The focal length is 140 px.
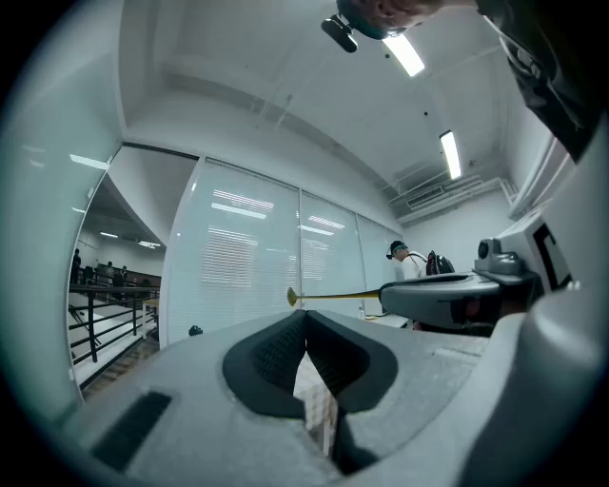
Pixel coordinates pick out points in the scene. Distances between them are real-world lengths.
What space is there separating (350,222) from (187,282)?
2.144 m

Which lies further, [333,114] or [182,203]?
[333,114]

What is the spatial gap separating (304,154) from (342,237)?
1.370 m

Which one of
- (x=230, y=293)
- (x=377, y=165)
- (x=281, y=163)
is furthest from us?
(x=377, y=165)

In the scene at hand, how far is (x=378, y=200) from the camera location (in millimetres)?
3194

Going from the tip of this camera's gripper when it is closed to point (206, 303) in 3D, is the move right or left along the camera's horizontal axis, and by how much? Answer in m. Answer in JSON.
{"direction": "left", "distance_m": 0.714}

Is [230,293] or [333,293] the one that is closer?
[230,293]

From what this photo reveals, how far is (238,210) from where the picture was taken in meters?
1.206

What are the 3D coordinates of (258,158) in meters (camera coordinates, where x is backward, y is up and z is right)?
(-1.458, 0.952, -0.534)

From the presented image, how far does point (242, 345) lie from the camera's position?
2.51 inches

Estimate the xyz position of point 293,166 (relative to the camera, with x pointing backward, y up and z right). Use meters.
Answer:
(-1.763, 0.989, -0.155)

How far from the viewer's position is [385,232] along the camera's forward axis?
2.945 m

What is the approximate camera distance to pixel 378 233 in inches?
105.86

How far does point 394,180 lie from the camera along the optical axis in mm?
2844

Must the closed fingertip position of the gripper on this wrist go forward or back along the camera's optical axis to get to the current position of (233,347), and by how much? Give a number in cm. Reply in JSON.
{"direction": "back", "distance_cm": 4.9}

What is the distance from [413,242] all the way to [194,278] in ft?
15.200

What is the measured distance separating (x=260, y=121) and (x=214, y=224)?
167.0 cm

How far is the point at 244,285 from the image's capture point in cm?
106.4

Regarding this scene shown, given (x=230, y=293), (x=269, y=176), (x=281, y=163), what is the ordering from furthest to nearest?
(x=281, y=163), (x=269, y=176), (x=230, y=293)

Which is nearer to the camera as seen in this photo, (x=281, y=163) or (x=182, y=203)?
(x=182, y=203)

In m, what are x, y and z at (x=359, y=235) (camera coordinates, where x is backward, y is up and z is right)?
(-2.228, 0.103, 0.868)

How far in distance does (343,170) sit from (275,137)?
144.0 cm

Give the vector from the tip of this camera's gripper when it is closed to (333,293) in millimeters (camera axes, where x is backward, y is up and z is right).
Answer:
(-1468, -541, 316)

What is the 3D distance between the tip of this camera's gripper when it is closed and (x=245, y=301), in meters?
1.119

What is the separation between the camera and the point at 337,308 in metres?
1.548

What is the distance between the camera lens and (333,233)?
1.862 m

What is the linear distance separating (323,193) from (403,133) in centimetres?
183.9
